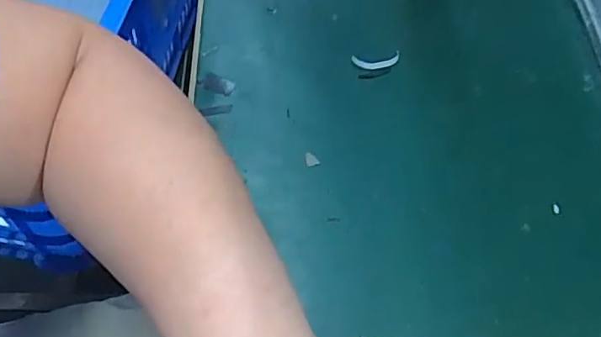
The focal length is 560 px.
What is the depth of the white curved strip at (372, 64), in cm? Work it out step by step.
Edge pixels: (351, 62), (399, 57)
Real size ≈ 3.4 cm
Size in pixels = √((399 - 351)² + (62 - 57)²) = 48 px
Depth = focal length · real size / size in pixels = 560 · 3.4 / 48 = 39.7 cm
